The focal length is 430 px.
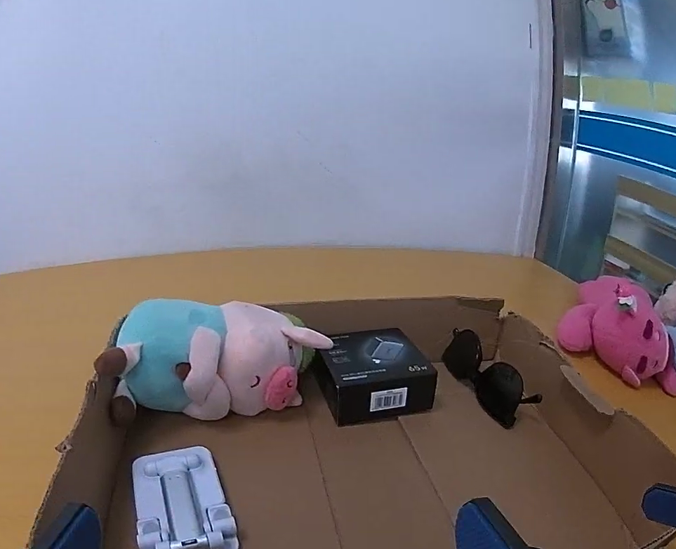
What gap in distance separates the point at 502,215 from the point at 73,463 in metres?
1.13

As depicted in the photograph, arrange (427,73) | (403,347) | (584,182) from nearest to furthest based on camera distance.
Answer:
(403,347) → (427,73) → (584,182)

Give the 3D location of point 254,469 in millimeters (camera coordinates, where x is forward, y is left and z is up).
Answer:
(314, 65, -154)

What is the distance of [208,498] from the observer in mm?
260

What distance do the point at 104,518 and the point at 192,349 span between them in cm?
15.1

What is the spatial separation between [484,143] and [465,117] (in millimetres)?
85

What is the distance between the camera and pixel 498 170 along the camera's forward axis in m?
1.06

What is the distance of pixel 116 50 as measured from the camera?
2.389 feet

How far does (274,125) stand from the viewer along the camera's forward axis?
2.888 feet

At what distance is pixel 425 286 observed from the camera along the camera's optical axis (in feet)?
2.62

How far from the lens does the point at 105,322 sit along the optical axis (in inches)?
22.03

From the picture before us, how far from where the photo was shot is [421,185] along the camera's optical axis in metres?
1.02

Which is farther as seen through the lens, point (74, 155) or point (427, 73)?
point (427, 73)

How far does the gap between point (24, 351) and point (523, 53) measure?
4.156 feet

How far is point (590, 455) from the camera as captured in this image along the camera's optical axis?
34.0 cm

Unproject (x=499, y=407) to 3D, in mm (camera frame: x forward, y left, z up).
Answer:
(401, -167, -126)

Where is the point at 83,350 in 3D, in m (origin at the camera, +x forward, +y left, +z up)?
(0.479, 0.325, -0.086)

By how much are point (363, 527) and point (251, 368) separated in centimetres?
15.9

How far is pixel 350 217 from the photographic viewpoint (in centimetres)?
99.6

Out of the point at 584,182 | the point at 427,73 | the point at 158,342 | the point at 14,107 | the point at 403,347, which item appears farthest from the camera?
the point at 584,182

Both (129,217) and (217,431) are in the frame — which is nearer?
(217,431)

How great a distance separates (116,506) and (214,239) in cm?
71.9
